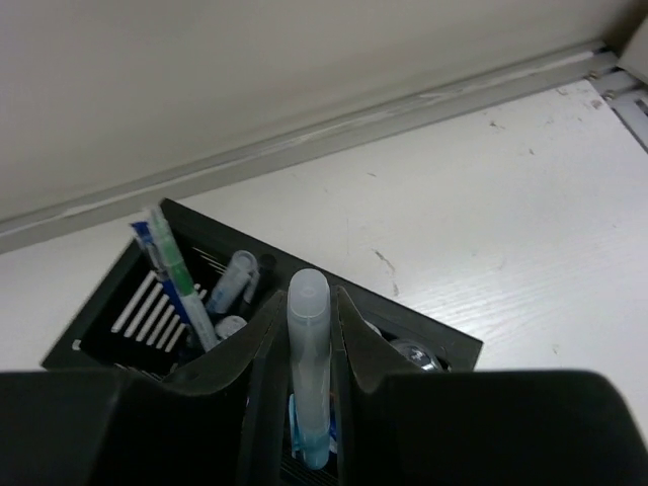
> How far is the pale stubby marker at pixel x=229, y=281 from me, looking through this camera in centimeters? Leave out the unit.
20.0
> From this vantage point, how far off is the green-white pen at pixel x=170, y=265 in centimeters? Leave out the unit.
20.9
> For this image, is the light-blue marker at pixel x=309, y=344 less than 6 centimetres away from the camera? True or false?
false
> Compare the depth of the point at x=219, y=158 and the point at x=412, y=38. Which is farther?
point at x=219, y=158
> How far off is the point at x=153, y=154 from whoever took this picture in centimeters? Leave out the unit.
39.1
